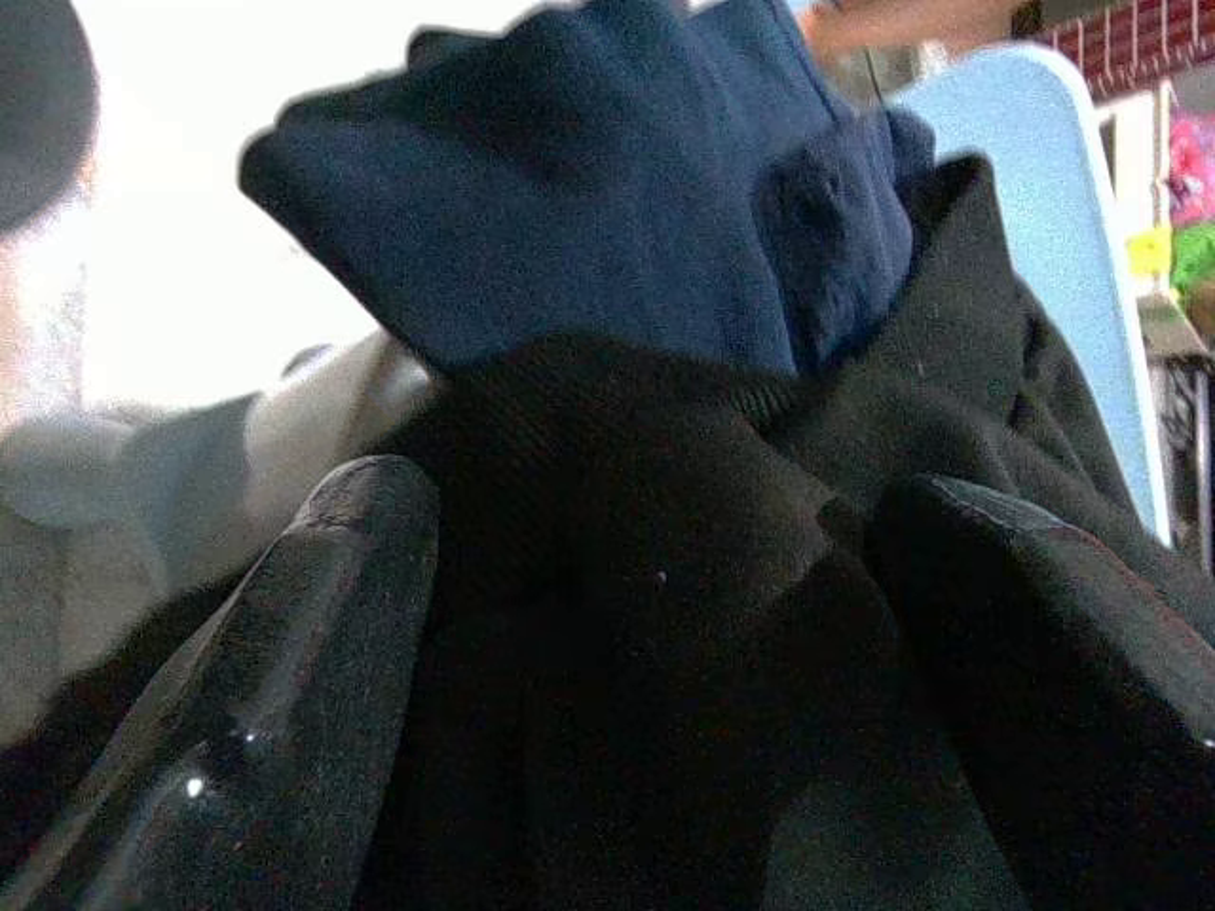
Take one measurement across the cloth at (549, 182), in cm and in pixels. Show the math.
True size ≈ 14.6 cm
Opposite edges: (241, 179), (889, 187)
Size in the image = √((889 - 241)² + (187 - 179)²) = 648 px
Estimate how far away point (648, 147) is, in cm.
15.5
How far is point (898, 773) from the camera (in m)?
0.09
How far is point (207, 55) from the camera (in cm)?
67.2
